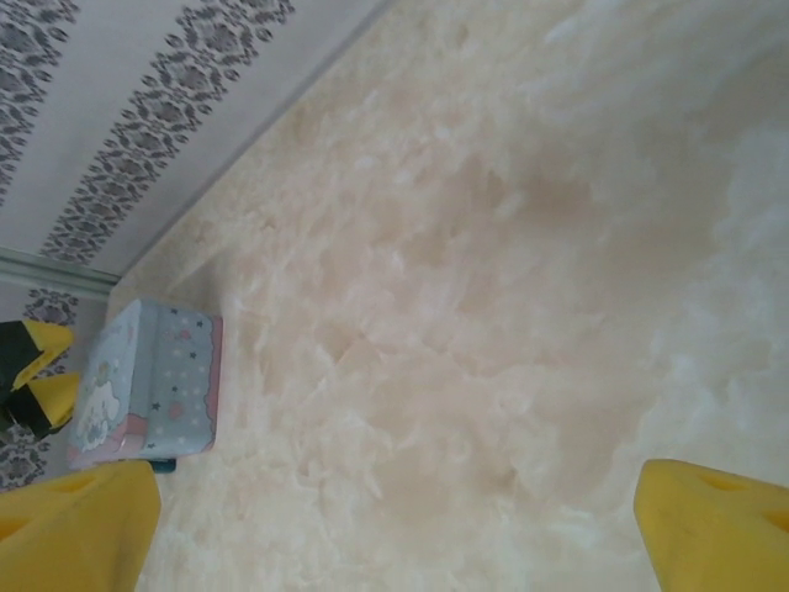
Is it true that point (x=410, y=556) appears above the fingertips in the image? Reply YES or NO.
NO
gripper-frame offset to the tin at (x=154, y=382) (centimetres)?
left by 19.8 cm, down by 16.1 cm and forward by 26.1 cm
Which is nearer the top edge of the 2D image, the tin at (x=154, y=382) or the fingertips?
the tin at (x=154, y=382)
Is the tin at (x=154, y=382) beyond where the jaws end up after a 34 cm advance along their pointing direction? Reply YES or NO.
NO
